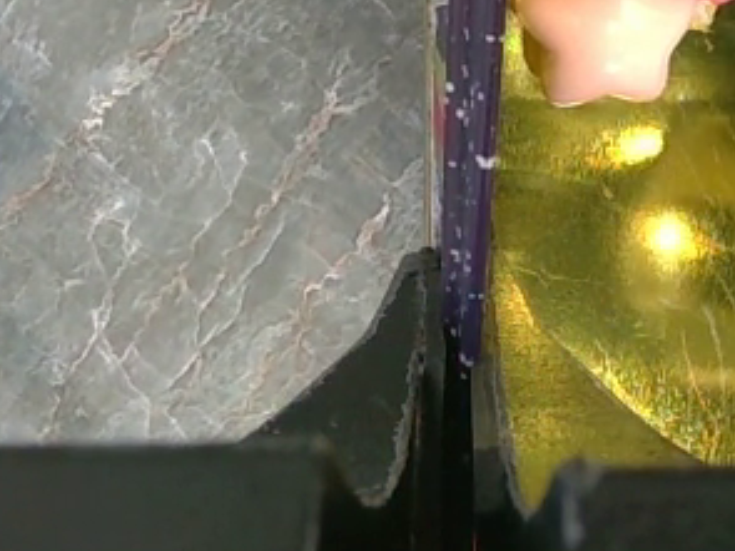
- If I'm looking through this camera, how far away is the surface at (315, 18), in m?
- 0.198 meters.
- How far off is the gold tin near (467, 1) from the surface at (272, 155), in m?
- 0.125 meters.
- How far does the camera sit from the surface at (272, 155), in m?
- 0.213 meters.
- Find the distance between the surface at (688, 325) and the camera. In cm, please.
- 17.0 centimeters.
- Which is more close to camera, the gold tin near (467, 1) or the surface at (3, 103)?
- The gold tin near (467, 1).
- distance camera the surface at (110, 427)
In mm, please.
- 252 millimeters.
